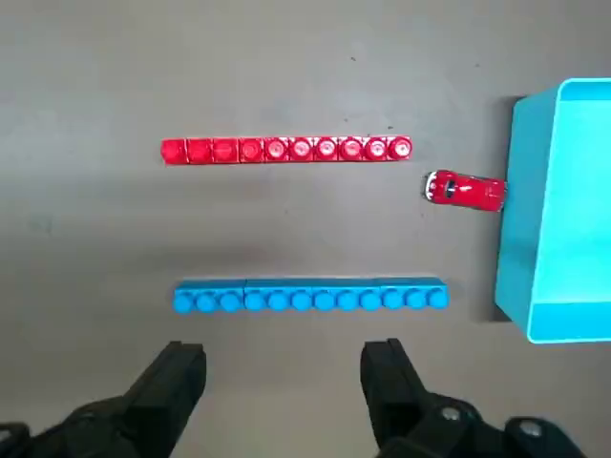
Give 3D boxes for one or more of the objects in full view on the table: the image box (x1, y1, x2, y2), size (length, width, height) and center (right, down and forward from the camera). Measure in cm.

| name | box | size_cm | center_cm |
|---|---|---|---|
| blue toy block | [174, 278, 448, 314] | [36.8, 3.5, 5.8] | [1.2, 8.8, 51.5] |
| red toy car | [424, 170, 507, 212] | [10.3, 4.5, 3.0] | [21.7, -5.3, 50.6] |

